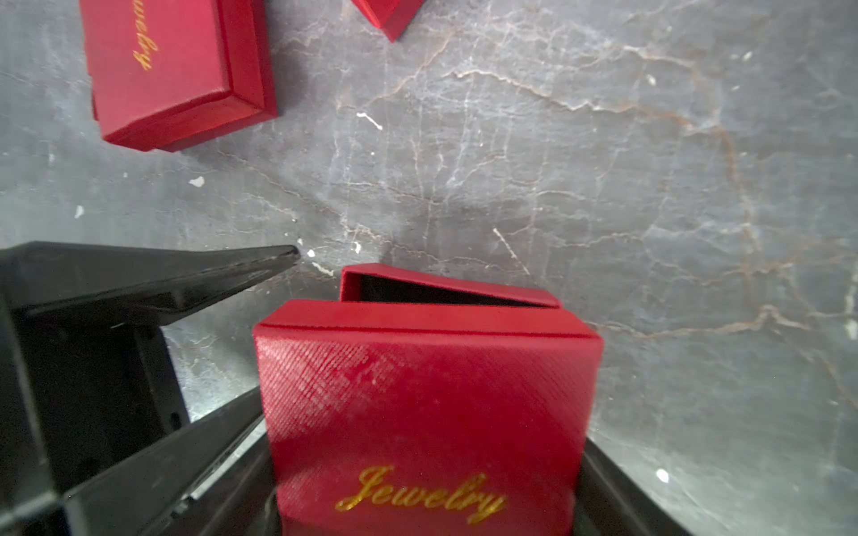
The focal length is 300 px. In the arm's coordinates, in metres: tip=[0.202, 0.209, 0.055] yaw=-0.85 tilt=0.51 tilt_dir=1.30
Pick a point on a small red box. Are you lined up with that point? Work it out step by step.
Small red box: at (177, 56)
Where the gripper would land: (422, 437)
Offset right in the picture: about -0.116 m
Offset up in the picture: about 0.135 m
Picture right, in the arm's axes = (cos(yaw), sin(yaw)) = (cos(-0.85), sin(-0.85)) = (0.660, -0.751)
Picture up, in the arm's axes = (-sin(yaw), cos(yaw)) = (0.751, 0.660)
Move = offset right * picture right + offset up * picture up = -0.116 * (0.660, -0.751) + 0.135 * (0.751, 0.660) = (0.025, 0.176) m
Goal = tip + move = (0.202, 0.209) + (0.025, 0.176) = (0.227, 0.385) m
Distance to move = sqrt(0.025^2 + 0.176^2) = 0.178 m
Lined up (within 0.02 m)? 0.178 >= 0.02, so no
